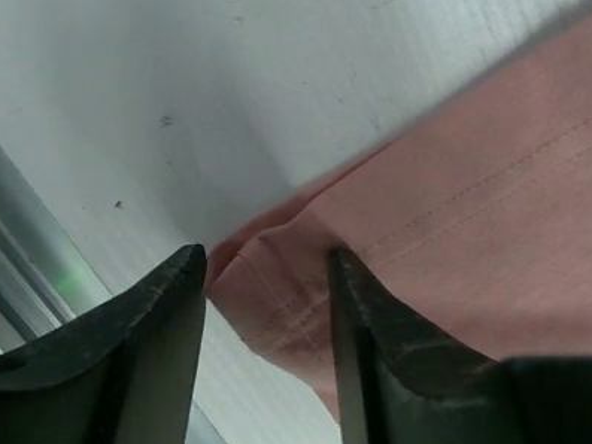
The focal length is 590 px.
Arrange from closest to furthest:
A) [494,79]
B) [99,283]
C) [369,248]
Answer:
[494,79] → [369,248] → [99,283]

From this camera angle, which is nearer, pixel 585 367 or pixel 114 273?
pixel 585 367

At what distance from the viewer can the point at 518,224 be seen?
0.139 metres

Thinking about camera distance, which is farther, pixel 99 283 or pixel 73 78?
pixel 99 283

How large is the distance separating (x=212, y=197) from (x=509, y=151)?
72 millimetres

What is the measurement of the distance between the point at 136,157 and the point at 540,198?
9.8 cm

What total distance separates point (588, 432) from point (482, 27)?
103 millimetres

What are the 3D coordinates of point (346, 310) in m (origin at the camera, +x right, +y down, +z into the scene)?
(0.009, 0.016, 0.108)

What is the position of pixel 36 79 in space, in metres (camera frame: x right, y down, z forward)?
(-0.064, -0.035, 0.141)

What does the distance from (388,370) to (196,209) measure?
3.53 inches

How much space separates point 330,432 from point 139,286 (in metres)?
0.097

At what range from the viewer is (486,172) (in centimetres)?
13.4

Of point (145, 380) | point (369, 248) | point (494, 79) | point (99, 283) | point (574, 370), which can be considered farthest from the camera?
point (99, 283)

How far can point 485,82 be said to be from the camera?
0.124 meters

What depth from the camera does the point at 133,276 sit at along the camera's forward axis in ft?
0.544

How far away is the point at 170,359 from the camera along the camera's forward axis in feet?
0.356

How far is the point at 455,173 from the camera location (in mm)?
135

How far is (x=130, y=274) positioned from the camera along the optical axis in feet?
0.544

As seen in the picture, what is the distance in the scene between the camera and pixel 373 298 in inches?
4.21

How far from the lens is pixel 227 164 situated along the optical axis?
14.4 centimetres

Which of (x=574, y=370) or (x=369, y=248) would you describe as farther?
(x=369, y=248)

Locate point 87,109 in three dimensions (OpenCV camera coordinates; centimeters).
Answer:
(-5.2, -2.8, 14.2)

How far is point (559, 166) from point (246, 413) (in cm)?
11.7
